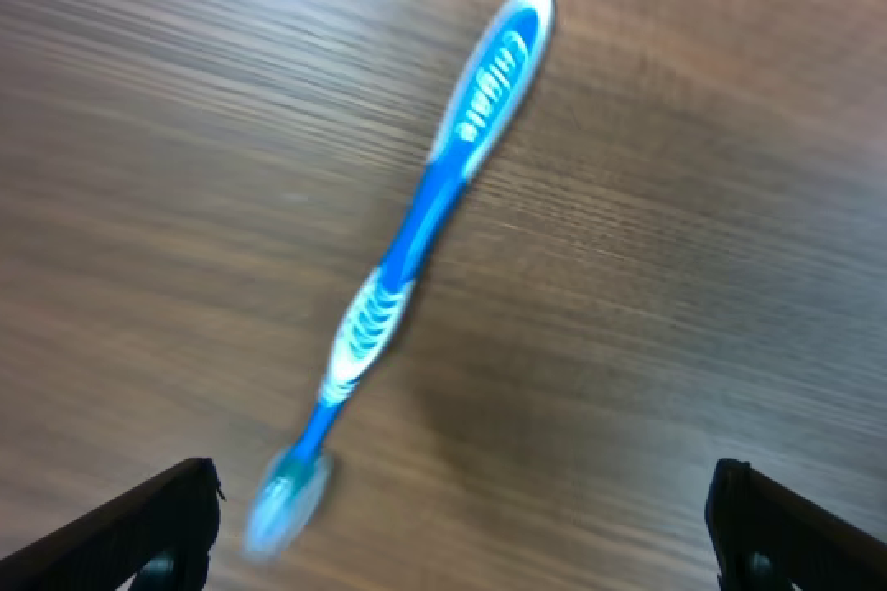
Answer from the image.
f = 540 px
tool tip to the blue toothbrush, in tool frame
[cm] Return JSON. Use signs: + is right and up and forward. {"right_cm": 1.0, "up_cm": 6.8, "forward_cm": 6.0}
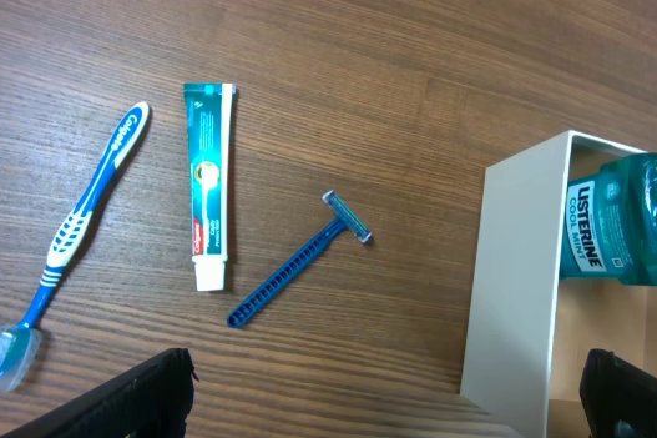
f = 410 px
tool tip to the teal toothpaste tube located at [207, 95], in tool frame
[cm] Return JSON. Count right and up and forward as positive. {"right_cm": -12.5, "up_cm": 3.1, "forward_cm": 21.8}
